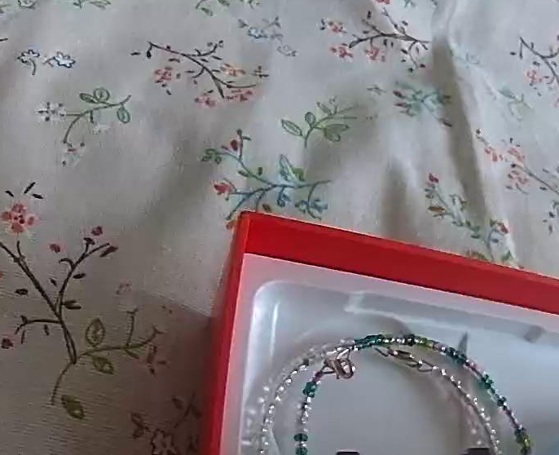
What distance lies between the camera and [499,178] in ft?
0.797

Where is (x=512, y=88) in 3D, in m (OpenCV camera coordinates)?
(0.128, -0.082, 0.313)

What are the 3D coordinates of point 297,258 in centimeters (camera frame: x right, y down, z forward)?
(0.4, 0.7, 14.4)

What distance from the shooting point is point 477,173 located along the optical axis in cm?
24.1

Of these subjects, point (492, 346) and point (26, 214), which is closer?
point (492, 346)

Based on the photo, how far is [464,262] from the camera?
143mm

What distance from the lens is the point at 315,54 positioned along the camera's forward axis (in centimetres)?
28.5

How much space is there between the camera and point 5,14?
9.18 inches

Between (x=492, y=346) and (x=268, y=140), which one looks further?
(x=268, y=140)

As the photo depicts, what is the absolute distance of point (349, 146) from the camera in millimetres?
234

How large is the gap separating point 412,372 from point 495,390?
24mm

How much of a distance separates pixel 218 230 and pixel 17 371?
7.8 cm

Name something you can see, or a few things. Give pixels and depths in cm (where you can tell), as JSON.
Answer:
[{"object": "beaded necklace", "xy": [302, 440]}, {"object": "red box", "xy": [485, 271], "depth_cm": 14.3}]

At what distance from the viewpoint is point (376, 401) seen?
14.1cm

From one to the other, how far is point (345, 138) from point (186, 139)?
6.5 cm

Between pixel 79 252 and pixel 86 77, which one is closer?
pixel 79 252

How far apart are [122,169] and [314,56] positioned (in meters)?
0.124

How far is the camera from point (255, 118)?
0.755 feet
